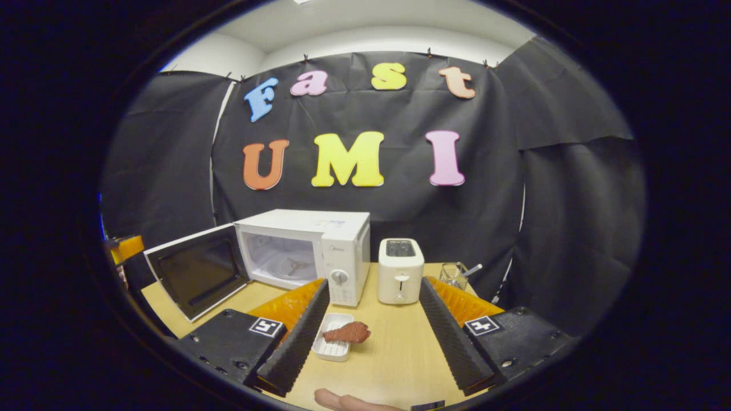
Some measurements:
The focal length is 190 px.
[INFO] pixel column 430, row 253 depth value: 80.4 cm.
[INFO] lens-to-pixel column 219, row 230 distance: 41.7 cm.
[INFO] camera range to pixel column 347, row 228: 48.7 cm.
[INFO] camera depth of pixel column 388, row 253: 51.2 cm.
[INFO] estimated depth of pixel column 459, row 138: 72.5 cm.
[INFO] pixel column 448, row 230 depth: 78.0 cm.
